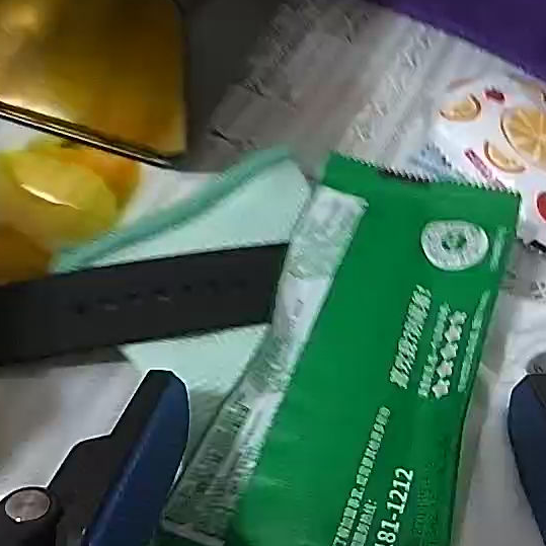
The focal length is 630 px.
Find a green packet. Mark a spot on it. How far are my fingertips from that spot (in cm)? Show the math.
Where the fingertips would meet: pixel (354, 394), depth ≈ 12.9 cm
Green packet: pixel (358, 404), depth ≈ 11.7 cm
Forward = object depth - fingertip depth = 11.7 - 12.9 = -1.2 cm
Right of the fingertips ≈ 0.1 cm
Down from the fingertips ≈ -0.1 cm
Distance = sqrt(forward^2 + right^2 + down^2) = sqrt((-1.2)^2 + 0.1^2 + (-0.1)^2) = 1.2 cm
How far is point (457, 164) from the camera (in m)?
0.19
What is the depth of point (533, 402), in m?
0.10
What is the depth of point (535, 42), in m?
0.21
